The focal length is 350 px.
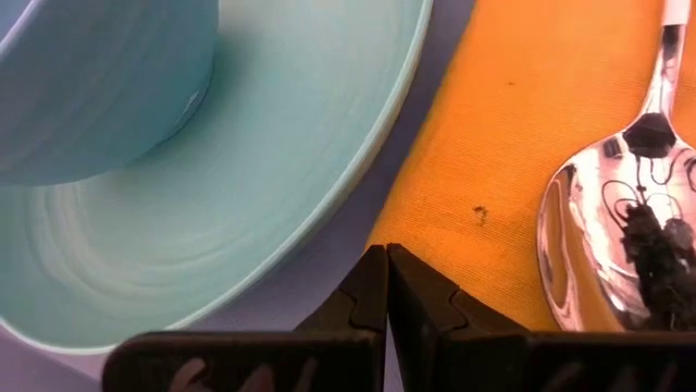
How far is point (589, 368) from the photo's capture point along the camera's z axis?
36mm

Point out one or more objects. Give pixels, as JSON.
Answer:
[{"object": "napkin", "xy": [522, 142]}, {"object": "shiny spoon bowl", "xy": [609, 240]}, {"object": "plate", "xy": [272, 186]}]

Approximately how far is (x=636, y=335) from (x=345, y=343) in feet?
0.096

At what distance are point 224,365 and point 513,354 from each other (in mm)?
30

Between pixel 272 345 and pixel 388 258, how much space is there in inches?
2.43

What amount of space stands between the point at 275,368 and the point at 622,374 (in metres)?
0.035

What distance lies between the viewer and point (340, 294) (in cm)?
7.2

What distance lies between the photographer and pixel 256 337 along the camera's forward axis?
1.38 inches

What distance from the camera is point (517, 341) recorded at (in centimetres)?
3.7

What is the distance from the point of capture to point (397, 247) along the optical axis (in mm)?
101

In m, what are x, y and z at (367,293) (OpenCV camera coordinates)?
(0.004, 0.019, 0.072)

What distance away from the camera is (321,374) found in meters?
0.036

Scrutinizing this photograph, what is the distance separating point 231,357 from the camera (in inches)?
1.39

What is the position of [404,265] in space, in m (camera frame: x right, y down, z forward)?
(0.014, 0.017, 0.088)

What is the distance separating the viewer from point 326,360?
3.5 centimetres
